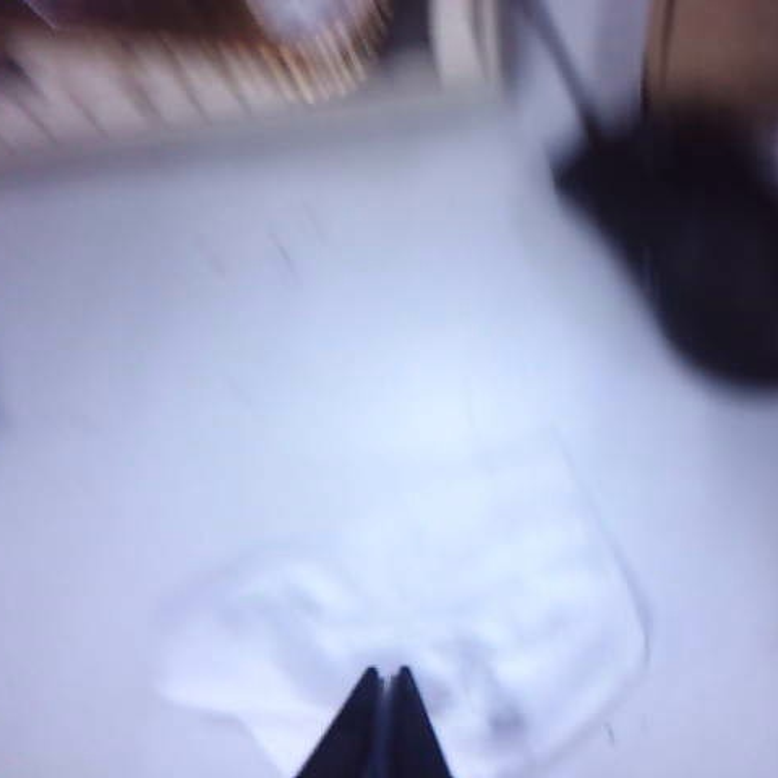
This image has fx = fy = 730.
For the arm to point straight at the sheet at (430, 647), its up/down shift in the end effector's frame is 12 cm down.
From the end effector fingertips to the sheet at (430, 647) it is 16 cm.
